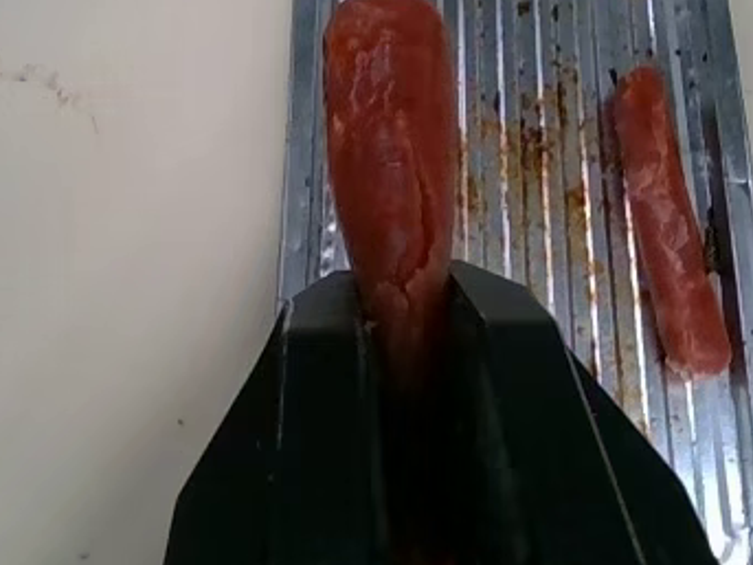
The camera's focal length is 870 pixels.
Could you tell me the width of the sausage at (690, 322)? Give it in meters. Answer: 0.018m
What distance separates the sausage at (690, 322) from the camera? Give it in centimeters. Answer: 24.9cm
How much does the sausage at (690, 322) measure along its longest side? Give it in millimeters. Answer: 93mm
